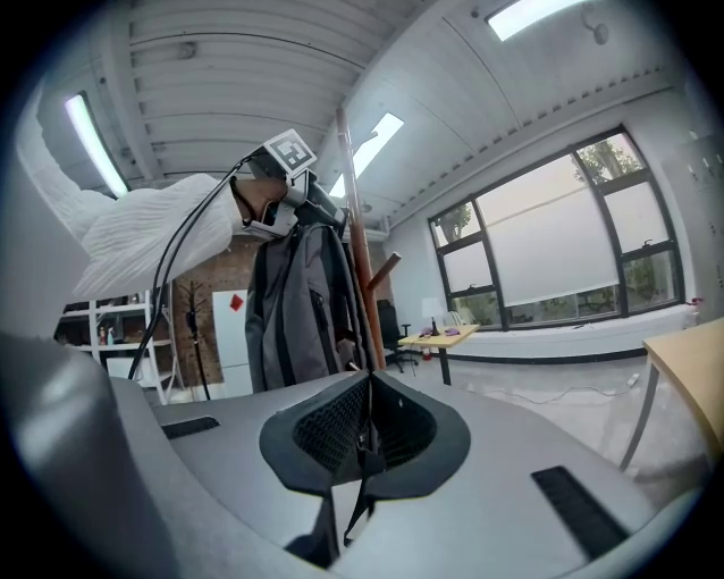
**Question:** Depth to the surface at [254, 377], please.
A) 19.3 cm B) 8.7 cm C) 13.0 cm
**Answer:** A

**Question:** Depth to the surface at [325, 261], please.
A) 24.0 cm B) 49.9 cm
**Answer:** A

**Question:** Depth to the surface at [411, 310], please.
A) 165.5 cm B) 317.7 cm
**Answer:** B

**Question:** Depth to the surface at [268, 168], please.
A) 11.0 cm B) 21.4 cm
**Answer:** B

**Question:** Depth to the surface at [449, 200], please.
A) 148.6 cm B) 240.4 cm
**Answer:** B

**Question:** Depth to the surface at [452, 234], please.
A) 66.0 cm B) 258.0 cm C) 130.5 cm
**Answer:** B

